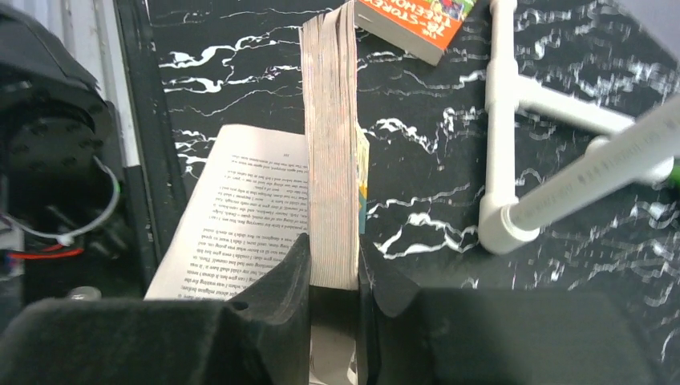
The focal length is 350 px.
Q: The spot at <334, 259> is less than 50 millimeters from camera, true?
A: No
B: Yes
A: A
Q: Tell me how far into the scene the spot at <580, 212> sits, measured from the camera.
A: 347 millimeters
B: 548 millimeters
C: 864 millimeters
D: 1363 millimeters
A: A
Q: From where the camera stands, is the orange book near <418, 20> or the open paperback near <331, 152> closer?
A: the open paperback
B: the orange book
A: A
Q: Find the distance between the spot at <592, 170> and the camera.
A: 202 millimeters
B: 139 millimeters
A: A
Q: I want to know how far the spot at <159, 81> is from the camera.
A: 505 millimeters
B: 763 millimeters
C: 335 millimeters
A: C
